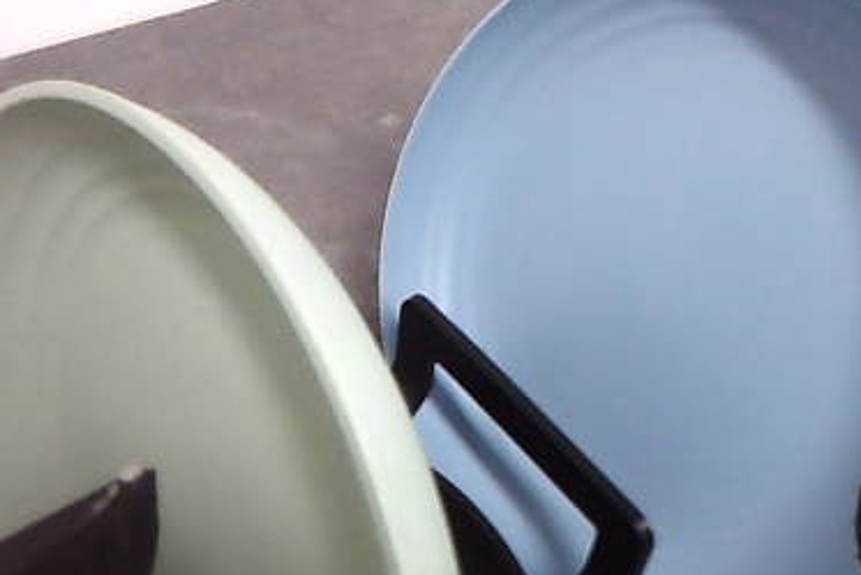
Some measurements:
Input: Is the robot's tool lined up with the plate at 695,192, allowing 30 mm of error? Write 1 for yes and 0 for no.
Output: 0
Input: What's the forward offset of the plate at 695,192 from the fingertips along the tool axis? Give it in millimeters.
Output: ~200 mm.
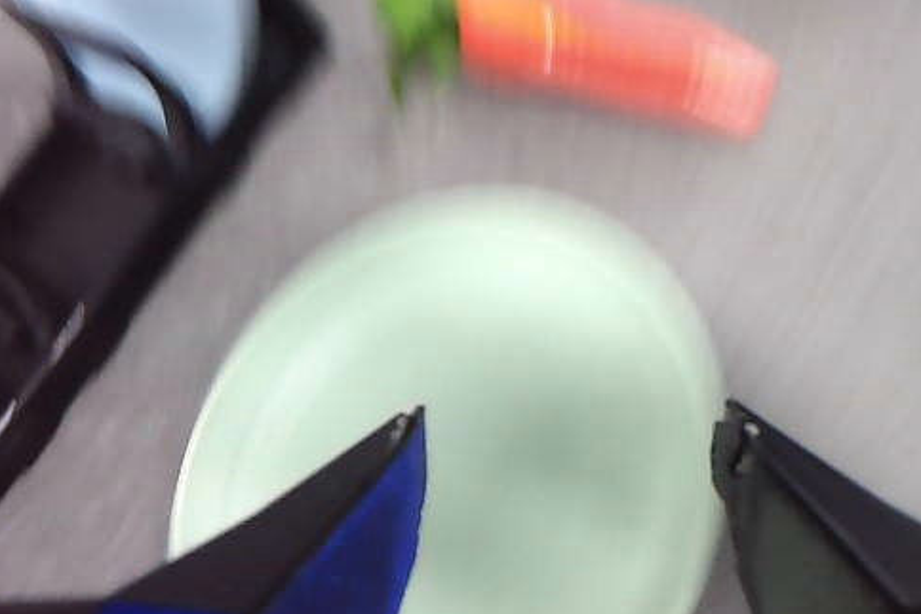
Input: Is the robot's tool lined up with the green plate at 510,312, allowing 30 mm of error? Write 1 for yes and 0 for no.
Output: 0
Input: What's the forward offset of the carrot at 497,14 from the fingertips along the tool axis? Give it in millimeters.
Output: ~270 mm.
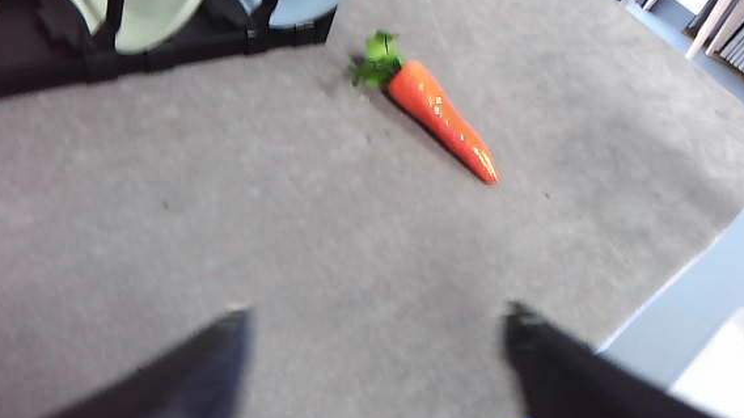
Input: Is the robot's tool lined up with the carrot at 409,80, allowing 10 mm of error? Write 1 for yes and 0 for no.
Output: 0
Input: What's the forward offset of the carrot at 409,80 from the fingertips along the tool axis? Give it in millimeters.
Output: ~448 mm.
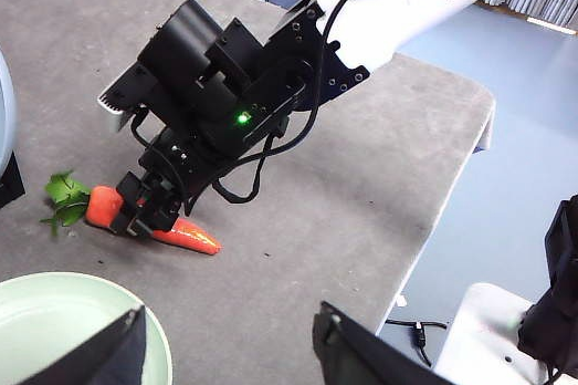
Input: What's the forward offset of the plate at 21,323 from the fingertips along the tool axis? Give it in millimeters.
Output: ~262 mm.
